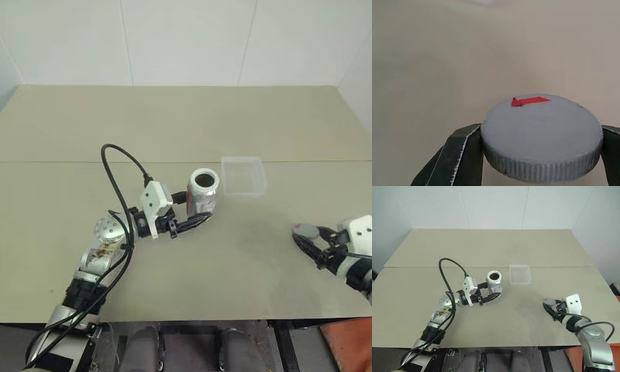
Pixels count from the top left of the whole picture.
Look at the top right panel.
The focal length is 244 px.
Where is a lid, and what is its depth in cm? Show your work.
Location: (542, 137)
Endpoints: (482, 138), (603, 138)
Span in pixels = 603 - 482 = 121 px
True span ~ 4.3 cm
Distance from the camera = focal length * true span / span in pixels = 244 * 4.3 / 121 = 8.7 cm
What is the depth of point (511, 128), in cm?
9.1
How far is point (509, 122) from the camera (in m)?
0.10
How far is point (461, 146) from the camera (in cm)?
7.3
